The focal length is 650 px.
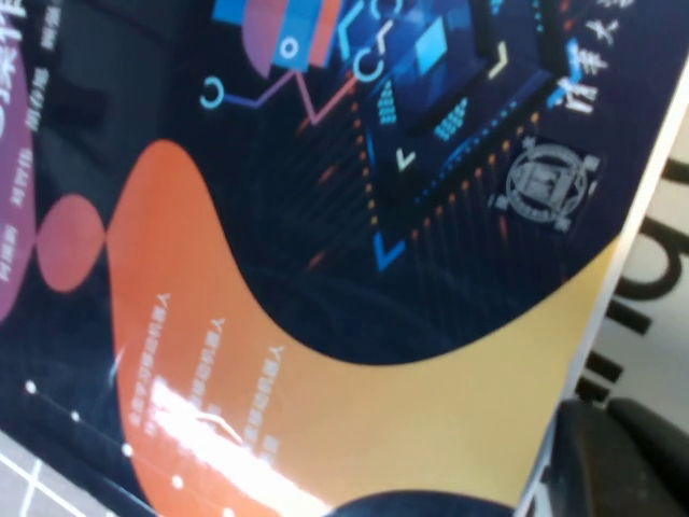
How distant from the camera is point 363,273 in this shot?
156 mm

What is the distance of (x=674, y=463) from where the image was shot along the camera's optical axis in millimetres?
92

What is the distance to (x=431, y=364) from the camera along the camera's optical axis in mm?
149

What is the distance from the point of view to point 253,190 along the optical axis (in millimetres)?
168

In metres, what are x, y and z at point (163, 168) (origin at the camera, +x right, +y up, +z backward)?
(-0.050, 0.029, -0.181)

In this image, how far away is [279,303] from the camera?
16.5cm

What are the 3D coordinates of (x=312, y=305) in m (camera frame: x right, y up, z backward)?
(-0.007, -0.008, -0.161)

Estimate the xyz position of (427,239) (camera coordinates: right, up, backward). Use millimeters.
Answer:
(20, 8, -149)

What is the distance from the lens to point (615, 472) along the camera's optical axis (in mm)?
90

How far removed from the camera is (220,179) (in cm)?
17.3

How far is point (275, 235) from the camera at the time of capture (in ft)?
0.54

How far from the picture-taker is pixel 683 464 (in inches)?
3.58

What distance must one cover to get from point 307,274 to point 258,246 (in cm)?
1.6

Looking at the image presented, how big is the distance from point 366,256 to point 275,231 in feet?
0.09
